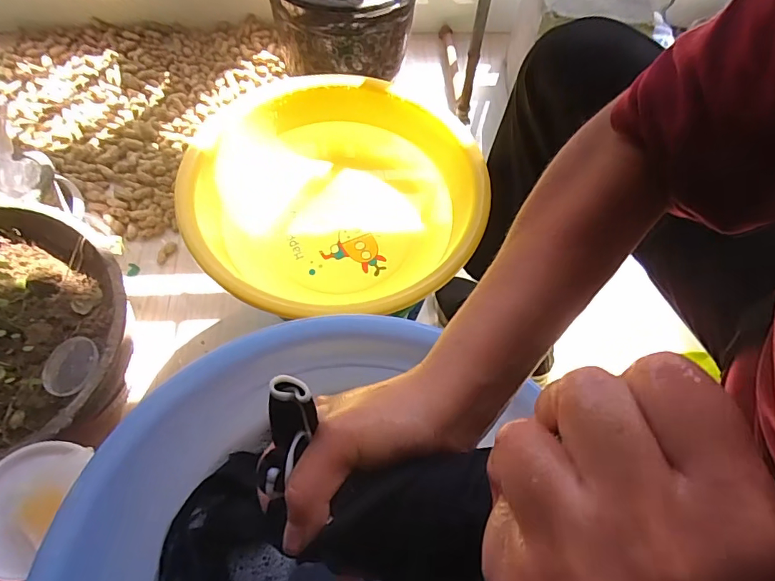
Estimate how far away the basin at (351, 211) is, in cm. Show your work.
Edges: (174, 196), (490, 196)
Real size ~ 38.5 cm
Size in the image = 490 - 174 = 316 px
Focal length ~ 470 px
Depth = focal length * real size / size in the image = 470 * 38.5 / 316 = 57.3 cm
